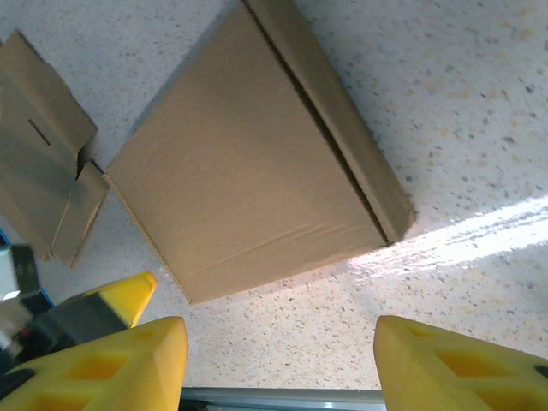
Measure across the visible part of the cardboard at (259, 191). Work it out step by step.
Actual size ≈ 13.7 cm
Opposite edges: (187, 67), (305, 271)
Apparent size = √((305 − 187)² + (271 − 67)²) = 236 px
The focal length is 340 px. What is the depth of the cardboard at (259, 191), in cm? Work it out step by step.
Distance = focal length × actual size ÷ apparent size = 340 × 13.7 ÷ 236 = 19.7 cm
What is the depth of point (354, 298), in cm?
24.8
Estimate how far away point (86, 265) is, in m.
0.50
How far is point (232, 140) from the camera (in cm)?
19.4
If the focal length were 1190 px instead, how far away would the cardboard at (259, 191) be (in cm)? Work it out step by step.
Distance = focal length × actual size ÷ apparent size = 1190 × 13.7 ÷ 236 = 69.1 cm
